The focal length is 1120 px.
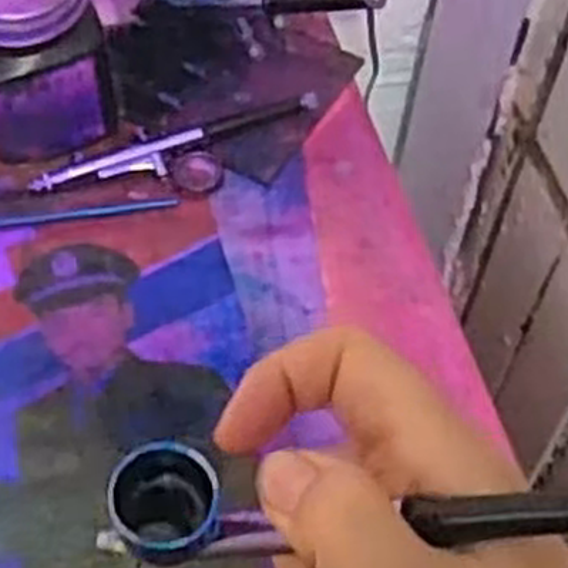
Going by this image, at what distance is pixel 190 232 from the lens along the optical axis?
21.12 inches

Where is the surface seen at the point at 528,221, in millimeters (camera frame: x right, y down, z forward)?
(136, -35, 633)

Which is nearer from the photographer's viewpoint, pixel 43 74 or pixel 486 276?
pixel 43 74

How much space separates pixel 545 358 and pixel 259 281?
205 mm

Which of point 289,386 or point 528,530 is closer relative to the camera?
point 528,530

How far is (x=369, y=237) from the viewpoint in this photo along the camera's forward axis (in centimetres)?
53.9

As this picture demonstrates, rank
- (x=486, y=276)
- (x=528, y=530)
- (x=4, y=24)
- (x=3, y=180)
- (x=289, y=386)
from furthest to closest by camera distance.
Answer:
(x=486, y=276) > (x=3, y=180) > (x=4, y=24) > (x=289, y=386) > (x=528, y=530)

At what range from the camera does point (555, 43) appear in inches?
22.24

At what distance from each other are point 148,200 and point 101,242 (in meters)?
0.035

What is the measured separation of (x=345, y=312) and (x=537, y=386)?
197 mm

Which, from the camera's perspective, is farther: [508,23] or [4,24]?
[508,23]

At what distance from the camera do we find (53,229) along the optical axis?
0.535 meters

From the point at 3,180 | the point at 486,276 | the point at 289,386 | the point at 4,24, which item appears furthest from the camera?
the point at 486,276

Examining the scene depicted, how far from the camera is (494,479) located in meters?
0.250

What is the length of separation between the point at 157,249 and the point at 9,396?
3.93 inches

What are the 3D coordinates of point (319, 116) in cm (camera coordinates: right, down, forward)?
(1.8, -8.7, 58.2)

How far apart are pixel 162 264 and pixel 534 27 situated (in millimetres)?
225

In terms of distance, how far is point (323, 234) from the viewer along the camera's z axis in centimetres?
54.0

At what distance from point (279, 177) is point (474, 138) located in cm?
15.4

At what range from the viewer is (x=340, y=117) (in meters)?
0.583

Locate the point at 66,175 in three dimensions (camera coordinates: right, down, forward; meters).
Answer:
(-0.108, -0.054, 0.548)

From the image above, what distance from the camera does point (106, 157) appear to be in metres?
0.554

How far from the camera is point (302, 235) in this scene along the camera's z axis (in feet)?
1.774
